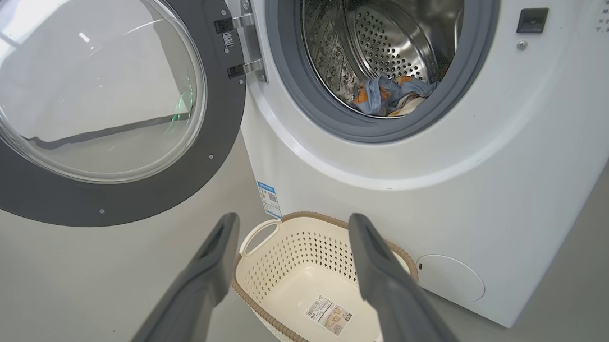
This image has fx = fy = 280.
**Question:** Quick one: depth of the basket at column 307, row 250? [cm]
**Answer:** 59.5 centimetres

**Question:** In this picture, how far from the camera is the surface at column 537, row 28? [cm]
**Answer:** 26.0 centimetres

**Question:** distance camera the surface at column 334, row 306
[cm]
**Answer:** 52.1 centimetres

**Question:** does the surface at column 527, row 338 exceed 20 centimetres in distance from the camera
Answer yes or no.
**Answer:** yes

